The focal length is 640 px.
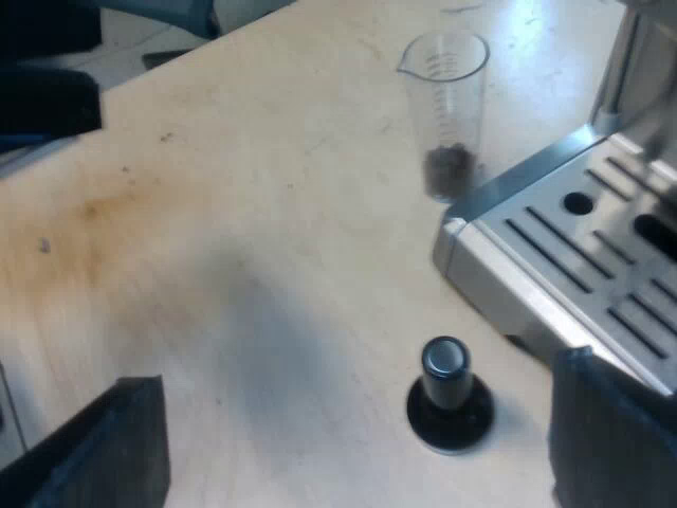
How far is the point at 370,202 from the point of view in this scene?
1.599 ft

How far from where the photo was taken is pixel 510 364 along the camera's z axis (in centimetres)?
39.1

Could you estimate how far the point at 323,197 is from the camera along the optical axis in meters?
0.498

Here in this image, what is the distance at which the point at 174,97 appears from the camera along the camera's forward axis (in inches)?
23.59

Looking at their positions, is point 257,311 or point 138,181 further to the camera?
point 138,181

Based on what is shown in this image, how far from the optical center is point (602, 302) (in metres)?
0.345

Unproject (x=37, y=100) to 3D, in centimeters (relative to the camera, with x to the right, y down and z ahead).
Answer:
(-11.9, -6.4, 25.1)

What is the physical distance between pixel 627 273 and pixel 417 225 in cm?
15.6

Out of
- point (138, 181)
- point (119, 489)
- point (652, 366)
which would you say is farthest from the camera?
point (138, 181)

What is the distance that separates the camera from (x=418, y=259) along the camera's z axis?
0.448 m

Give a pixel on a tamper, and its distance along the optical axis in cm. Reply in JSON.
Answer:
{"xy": [450, 386], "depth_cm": 32.6}

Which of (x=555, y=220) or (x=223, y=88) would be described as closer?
(x=555, y=220)

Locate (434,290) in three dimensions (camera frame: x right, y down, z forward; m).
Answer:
(0.058, 0.017, 0.432)

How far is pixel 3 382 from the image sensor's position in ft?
1.457

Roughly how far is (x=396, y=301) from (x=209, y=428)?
0.143m

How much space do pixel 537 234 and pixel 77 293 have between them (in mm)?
328

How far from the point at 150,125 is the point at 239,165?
0.108 metres

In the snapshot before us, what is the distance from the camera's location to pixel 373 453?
1.223 ft
